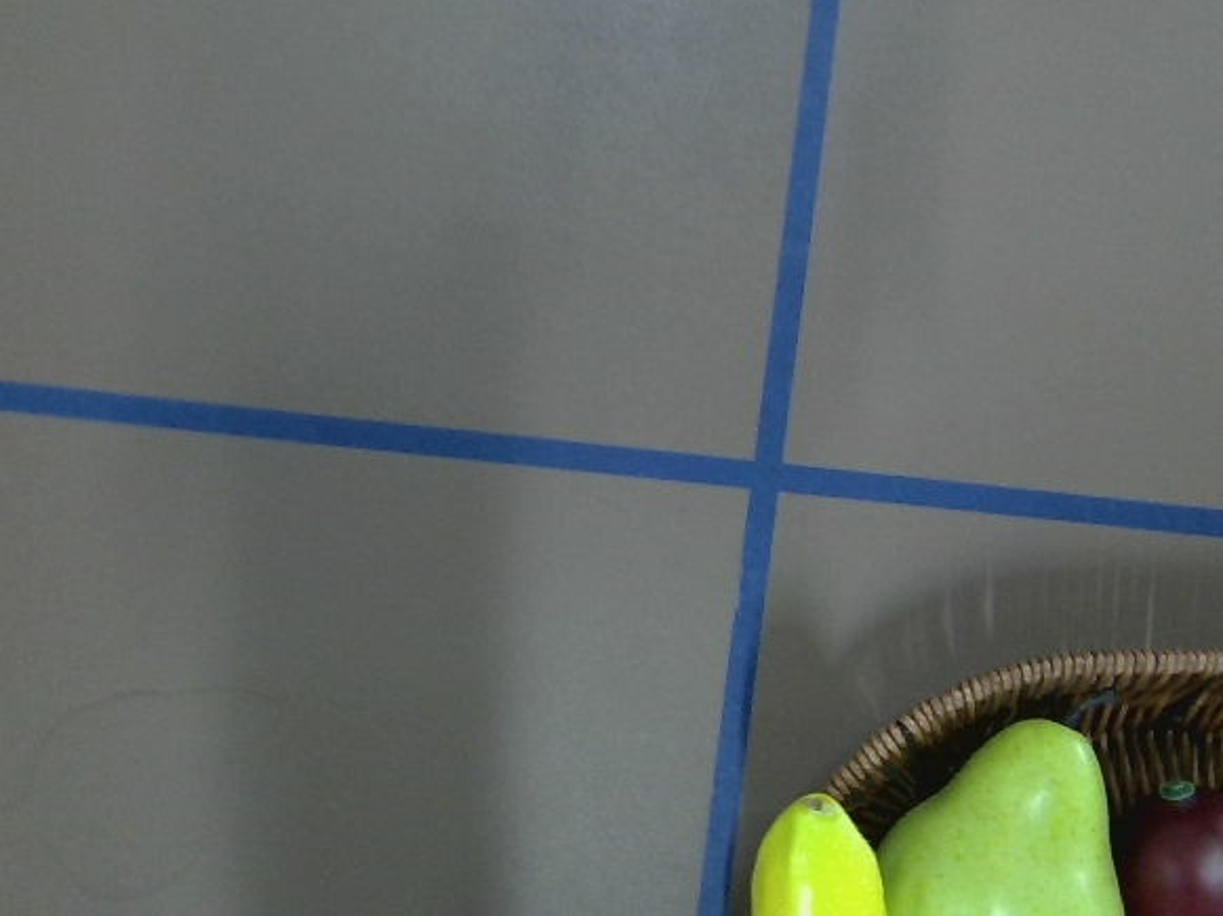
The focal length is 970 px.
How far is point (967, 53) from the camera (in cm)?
34.0
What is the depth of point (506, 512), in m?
0.331
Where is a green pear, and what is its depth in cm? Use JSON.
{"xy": [1007, 841], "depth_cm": 27.5}
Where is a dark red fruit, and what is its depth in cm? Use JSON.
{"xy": [1200, 853], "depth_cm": 28.8}
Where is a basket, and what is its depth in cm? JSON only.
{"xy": [1167, 714], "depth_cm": 32.4}
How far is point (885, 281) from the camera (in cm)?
33.9
